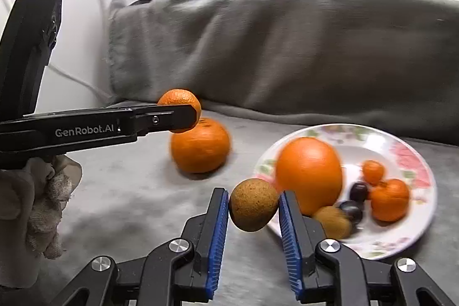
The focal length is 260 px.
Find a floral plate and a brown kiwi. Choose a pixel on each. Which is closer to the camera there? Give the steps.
Floral plate: pixel (415, 169), depth ~ 22.4 cm
Brown kiwi: pixel (252, 204), depth ~ 11.7 cm
Comparison: 11.7 < 22.4
Closer: brown kiwi
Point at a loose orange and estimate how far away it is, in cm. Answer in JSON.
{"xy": [200, 145], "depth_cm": 27.7}
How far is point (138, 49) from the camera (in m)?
0.44
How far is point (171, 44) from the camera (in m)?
0.40
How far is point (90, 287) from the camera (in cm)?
5.1
